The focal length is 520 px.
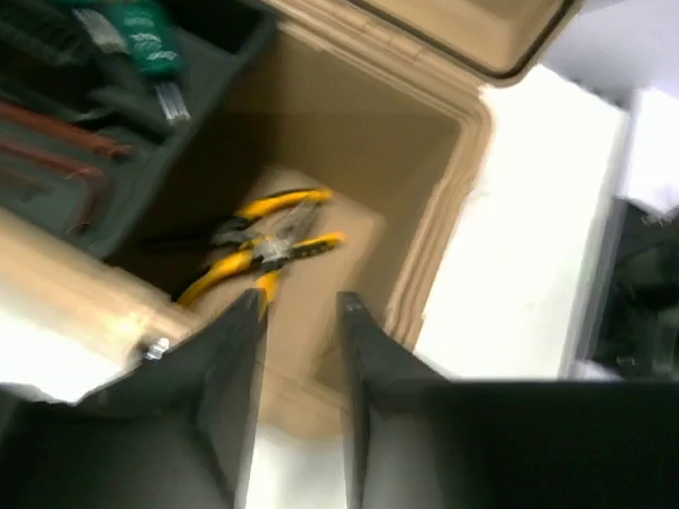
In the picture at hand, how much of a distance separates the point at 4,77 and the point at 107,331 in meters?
0.19

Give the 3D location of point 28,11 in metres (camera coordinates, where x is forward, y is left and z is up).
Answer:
(0.288, 0.183, 0.143)

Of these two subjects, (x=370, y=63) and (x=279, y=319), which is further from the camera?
(x=279, y=319)

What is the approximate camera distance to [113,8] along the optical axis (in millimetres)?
342

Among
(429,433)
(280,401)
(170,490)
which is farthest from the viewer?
(280,401)

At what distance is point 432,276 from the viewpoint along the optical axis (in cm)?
29.2

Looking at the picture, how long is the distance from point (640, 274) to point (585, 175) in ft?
0.45

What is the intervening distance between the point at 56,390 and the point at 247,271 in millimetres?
171

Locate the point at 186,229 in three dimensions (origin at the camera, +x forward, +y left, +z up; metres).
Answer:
(0.436, 0.131, 0.021)

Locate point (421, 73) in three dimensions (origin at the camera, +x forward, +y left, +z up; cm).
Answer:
(34.0, -5.5, 12.0)

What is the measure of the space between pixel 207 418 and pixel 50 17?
30.7 cm

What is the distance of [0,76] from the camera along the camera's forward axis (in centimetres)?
30.9

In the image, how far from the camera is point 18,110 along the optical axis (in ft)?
1.01

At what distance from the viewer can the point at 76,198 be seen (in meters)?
0.30

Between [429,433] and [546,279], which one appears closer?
[429,433]

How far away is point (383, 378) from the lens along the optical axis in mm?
84

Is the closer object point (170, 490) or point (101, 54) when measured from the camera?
point (170, 490)

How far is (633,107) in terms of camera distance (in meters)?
0.66

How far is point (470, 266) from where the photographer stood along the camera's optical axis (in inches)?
19.76

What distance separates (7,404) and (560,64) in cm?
77.3

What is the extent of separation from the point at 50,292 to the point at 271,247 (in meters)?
0.23

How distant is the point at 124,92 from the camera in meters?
0.32

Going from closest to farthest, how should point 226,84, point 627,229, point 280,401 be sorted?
point 280,401 → point 226,84 → point 627,229
